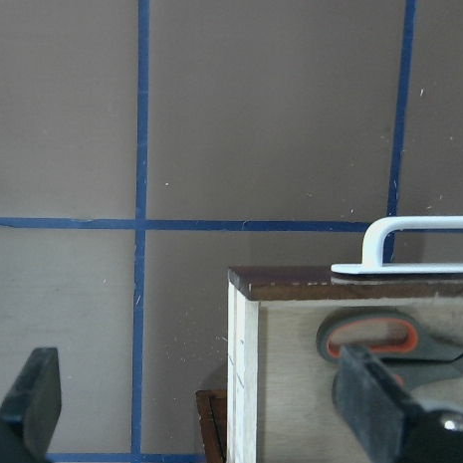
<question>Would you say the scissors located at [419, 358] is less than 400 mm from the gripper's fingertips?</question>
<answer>yes</answer>
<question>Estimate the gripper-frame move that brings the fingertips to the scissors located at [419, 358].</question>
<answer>163 mm right, 79 mm down, 156 mm forward</answer>
